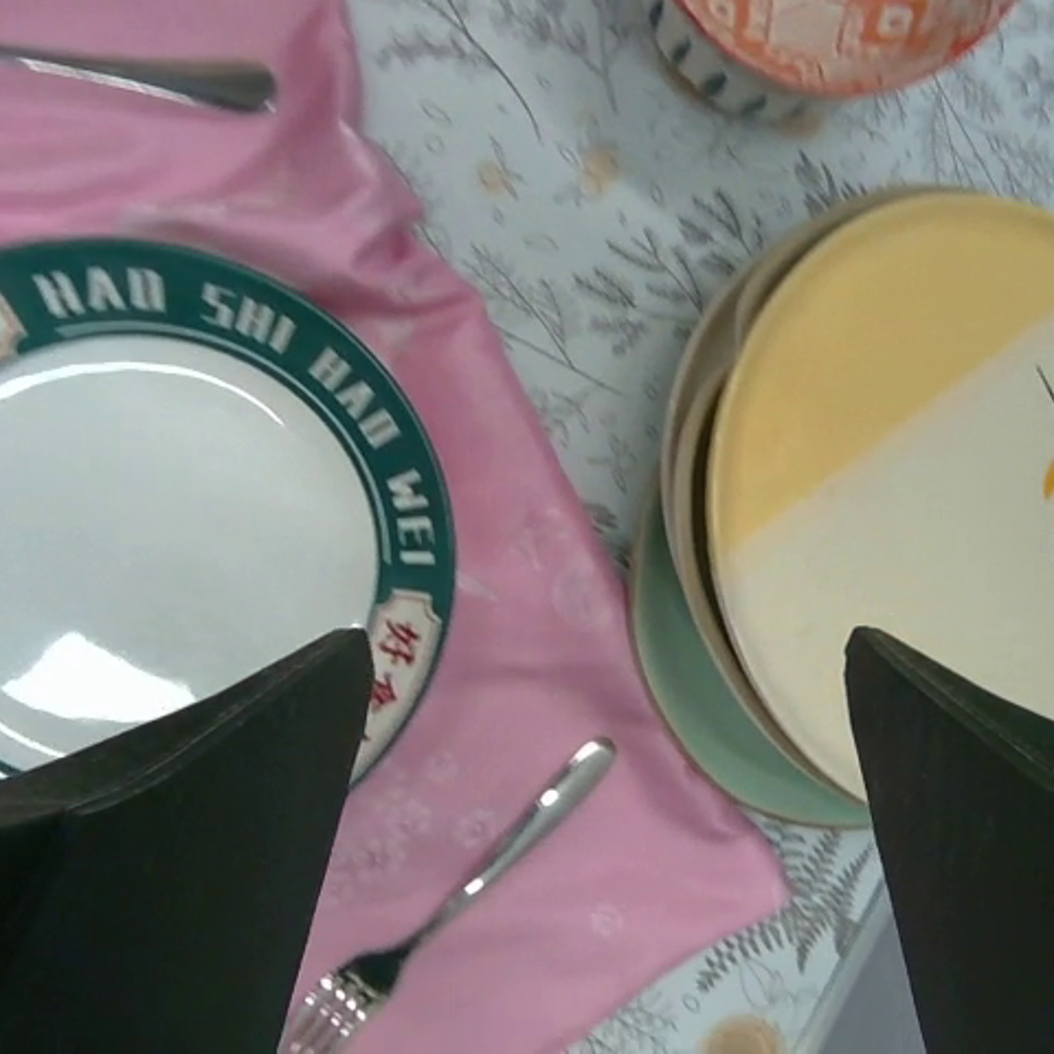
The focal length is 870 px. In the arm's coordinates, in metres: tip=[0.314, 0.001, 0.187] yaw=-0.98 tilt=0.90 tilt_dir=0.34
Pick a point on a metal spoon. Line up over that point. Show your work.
Metal spoon: at (240, 86)
Spot straight below the gripper: (474, 587)
Offset right in the image: about -0.078 m
Offset up in the image: about 0.169 m
Image right, in the arm's axes = (cos(yaw), sin(yaw)) = (cos(-0.98), sin(-0.98)) = (0.557, -0.830)
Image up, in the arm's axes = (-sin(yaw), cos(yaw)) = (0.830, 0.557)
Move = offset right * image right + offset up * image up = -0.078 * (0.557, -0.830) + 0.169 * (0.830, 0.557) = (0.097, 0.159) m
Goal = tip + move = (0.314, 0.001) + (0.097, 0.159) = (0.411, 0.160) m
Distance to move = sqrt(0.097^2 + 0.159^2) = 0.186 m
Lined up to begin with (within 0.02 m)? 0.186 >= 0.02, so no
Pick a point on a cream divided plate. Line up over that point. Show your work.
Cream divided plate: at (971, 455)
Spot straight below the gripper: (474, 587)
Offset right in the image: about 0.154 m
Offset up in the image: about 0.045 m
Image right, in the arm's axes = (cos(yaw), sin(yaw)) = (cos(-0.98), sin(-0.98)) = (0.557, -0.830)
Image up, in the arm's axes = (-sin(yaw), cos(yaw)) = (0.830, 0.557)
Move = offset right * image right + offset up * image up = 0.154 * (0.557, -0.830) + 0.045 * (0.830, 0.557) = (0.123, -0.103) m
Goal = tip + move = (0.314, 0.001) + (0.123, -0.103) = (0.437, -0.102) m
Distance to move = sqrt(0.123^2 + (-0.103)^2) = 0.160 m
Lined up to begin with (within 0.02 m)? 0.160 >= 0.02, so no
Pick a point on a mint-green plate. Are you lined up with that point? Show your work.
Mint-green plate: at (708, 719)
Spot straight below the gripper: (474, 587)
Offset right in the image: about 0.084 m
Offset up in the image: about -0.050 m
Image right, in the arm's axes = (cos(yaw), sin(yaw)) = (cos(-0.98), sin(-0.98)) = (0.557, -0.830)
Image up, in the arm's axes = (-sin(yaw), cos(yaw)) = (0.830, 0.557)
Move = offset right * image right + offset up * image up = 0.084 * (0.557, -0.830) + (-0.050) * (0.830, 0.557) = (0.005, -0.098) m
Goal = tip + move = (0.314, 0.001) + (0.005, -0.098) = (0.319, -0.097) m
Distance to move = sqrt(0.005^2 + (-0.098)^2) = 0.098 m
Lined up (within 0.02 m)? 0.098 >= 0.02, so no
